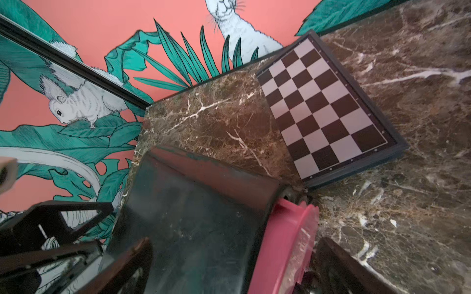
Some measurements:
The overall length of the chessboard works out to 24 centimetres.
